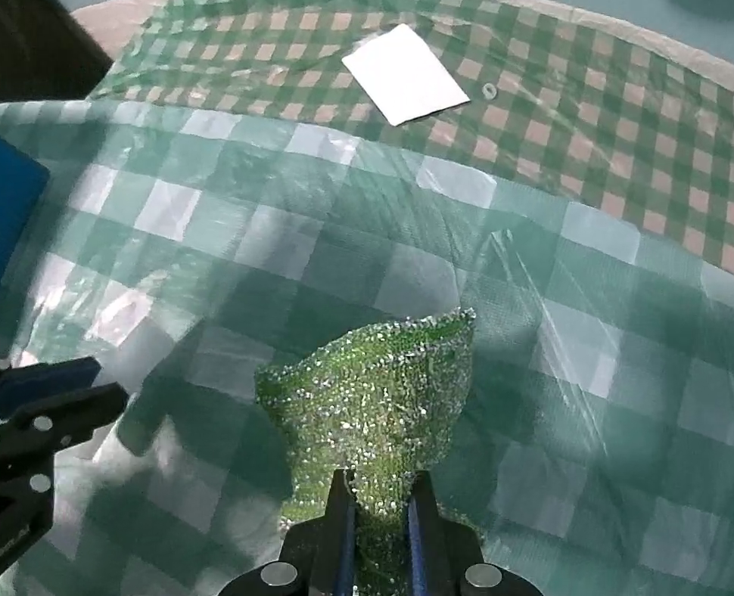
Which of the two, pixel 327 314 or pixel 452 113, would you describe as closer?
pixel 327 314

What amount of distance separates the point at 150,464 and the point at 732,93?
84.5 cm

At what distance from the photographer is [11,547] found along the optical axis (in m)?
0.083

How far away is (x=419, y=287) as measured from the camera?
189 millimetres

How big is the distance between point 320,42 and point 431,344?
728 millimetres

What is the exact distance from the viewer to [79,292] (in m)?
0.222

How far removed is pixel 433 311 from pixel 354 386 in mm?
84

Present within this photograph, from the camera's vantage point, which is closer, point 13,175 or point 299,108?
point 13,175

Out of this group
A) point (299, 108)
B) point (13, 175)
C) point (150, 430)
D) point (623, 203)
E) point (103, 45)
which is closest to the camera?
point (150, 430)

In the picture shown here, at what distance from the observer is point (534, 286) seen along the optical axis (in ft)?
0.594

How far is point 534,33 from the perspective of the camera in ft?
1.920

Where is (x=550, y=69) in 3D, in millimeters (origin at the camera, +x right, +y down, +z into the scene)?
(257, -340, 583)

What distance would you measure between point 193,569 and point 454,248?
7.12 inches

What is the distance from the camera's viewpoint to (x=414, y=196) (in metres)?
0.201

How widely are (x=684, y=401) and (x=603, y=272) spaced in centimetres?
6.5

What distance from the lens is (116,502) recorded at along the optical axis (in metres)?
0.185

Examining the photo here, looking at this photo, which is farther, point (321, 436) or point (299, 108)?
point (299, 108)

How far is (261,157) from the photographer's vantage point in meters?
0.222

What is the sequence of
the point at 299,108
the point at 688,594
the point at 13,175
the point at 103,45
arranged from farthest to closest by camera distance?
1. the point at 103,45
2. the point at 299,108
3. the point at 13,175
4. the point at 688,594

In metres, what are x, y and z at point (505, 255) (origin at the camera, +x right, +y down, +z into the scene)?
(0.056, -0.019, 0.186)

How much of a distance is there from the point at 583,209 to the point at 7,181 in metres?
0.324

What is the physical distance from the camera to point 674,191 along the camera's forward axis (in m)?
0.517

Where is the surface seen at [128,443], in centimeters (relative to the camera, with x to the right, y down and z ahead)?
(-11.4, 6.5, 19.2)
